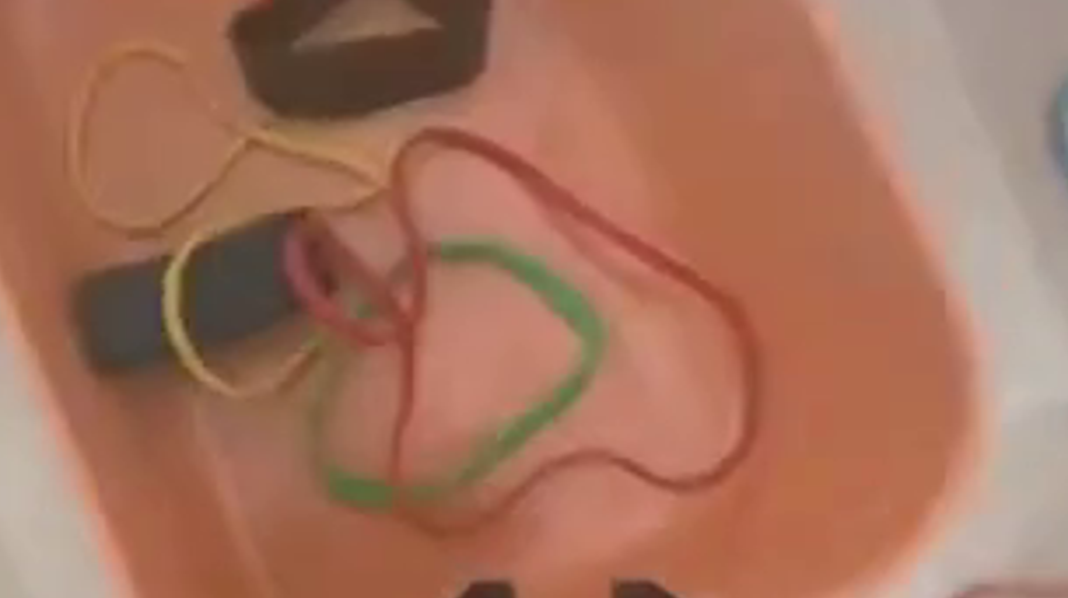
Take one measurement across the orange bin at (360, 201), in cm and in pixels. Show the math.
Physical size ≈ 14.2 cm
Edge pixels: (22, 344), (809, 13)
Size in pixels = √((809 - 22)² + (344 - 13)²) = 854 px
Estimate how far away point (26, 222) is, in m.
0.220
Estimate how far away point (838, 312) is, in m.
0.200
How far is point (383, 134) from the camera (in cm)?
24.9
